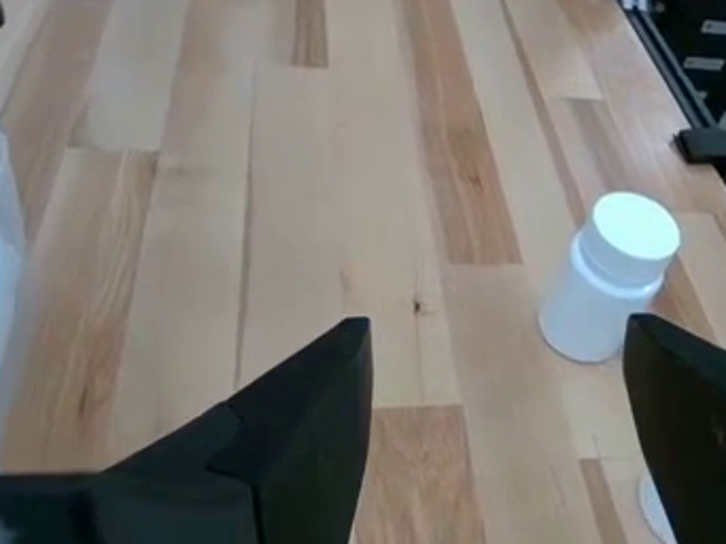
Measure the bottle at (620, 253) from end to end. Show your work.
Physical size ≈ 7.8 cm
Endpoints: (569, 357), (649, 198)
Apparent size = √((649 - 569)² + (357 - 198)²) = 178 px
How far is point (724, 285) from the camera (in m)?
0.353
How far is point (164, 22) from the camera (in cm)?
42.1
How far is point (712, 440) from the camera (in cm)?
7.8
